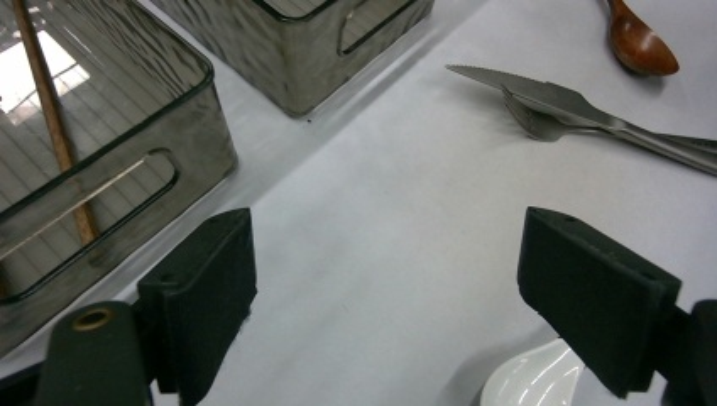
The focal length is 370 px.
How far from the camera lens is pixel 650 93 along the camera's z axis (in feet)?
0.915

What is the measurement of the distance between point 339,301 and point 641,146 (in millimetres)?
239

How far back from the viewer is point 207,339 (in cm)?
7.2

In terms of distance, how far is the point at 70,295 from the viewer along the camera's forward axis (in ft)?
0.557

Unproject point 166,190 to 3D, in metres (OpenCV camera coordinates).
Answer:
(-0.091, -0.006, 0.174)

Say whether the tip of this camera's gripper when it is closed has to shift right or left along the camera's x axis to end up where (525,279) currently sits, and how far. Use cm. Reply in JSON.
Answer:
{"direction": "right", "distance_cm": 2.8}

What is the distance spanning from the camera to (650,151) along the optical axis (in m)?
0.258

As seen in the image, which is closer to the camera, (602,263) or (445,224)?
(602,263)

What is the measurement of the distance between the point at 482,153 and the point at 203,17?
0.191m

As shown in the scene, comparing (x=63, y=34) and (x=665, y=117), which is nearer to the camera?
(x=63, y=34)

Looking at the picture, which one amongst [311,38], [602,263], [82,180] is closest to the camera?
[602,263]

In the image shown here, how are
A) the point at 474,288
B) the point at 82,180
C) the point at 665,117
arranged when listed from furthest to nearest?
1. the point at 665,117
2. the point at 474,288
3. the point at 82,180

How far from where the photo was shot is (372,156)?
0.755 feet

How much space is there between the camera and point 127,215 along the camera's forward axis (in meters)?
0.165

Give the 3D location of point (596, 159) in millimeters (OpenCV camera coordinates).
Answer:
(163, -30, 249)

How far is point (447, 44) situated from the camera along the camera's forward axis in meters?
0.273

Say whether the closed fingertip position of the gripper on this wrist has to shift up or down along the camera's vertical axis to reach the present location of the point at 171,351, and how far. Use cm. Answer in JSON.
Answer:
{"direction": "down", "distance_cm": 1.8}

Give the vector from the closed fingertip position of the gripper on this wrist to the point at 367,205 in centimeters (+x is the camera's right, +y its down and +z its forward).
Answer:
(-0.4, -0.6, 10.4)

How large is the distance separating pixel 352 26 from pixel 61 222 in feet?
0.715

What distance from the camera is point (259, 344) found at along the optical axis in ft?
0.599

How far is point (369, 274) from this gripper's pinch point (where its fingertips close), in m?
0.094

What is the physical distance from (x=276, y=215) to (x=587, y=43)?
0.917 ft

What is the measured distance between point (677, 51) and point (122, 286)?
43.3cm

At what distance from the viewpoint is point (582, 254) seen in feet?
0.213

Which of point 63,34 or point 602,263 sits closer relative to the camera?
point 602,263

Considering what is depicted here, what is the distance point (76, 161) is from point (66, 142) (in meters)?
0.013

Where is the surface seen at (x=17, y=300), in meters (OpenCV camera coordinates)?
(-0.137, 0.039, 0.146)
